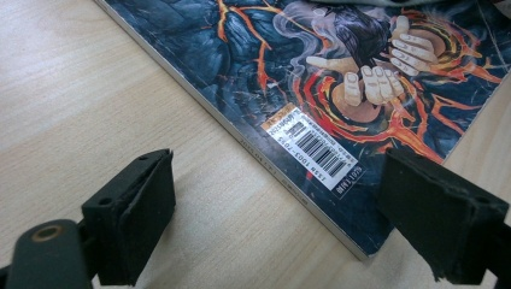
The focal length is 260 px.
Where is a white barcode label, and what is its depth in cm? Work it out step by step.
Pixel: (300, 135)
Edges: (277, 114), (344, 175)
Size in pixels = √((344 - 277)² + (175 - 114)²) = 91 px
Physical size ≈ 3.9 cm
Depth = focal length × physical size / size in pixels = 260 × 3.9 / 91 = 11.1 cm
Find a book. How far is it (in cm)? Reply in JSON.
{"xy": [330, 82], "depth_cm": 13.0}
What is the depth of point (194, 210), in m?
0.101
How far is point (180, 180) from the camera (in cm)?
10.7
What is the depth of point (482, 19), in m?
0.170
